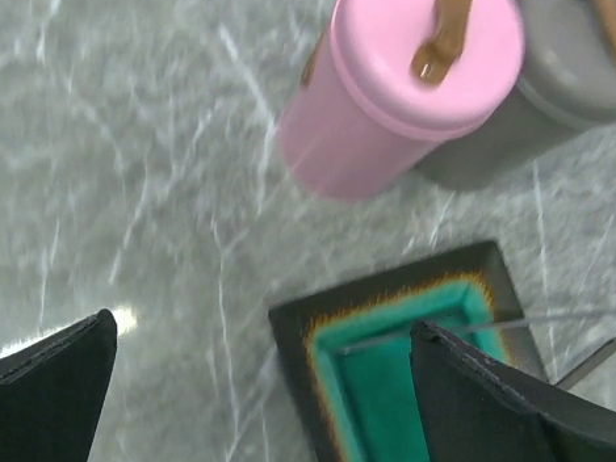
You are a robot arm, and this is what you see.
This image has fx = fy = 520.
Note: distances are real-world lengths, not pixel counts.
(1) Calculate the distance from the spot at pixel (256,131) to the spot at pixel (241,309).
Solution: about 14.3 centimeters
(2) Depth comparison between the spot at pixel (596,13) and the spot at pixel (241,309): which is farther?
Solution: the spot at pixel (241,309)
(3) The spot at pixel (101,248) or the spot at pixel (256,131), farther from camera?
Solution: the spot at pixel (256,131)
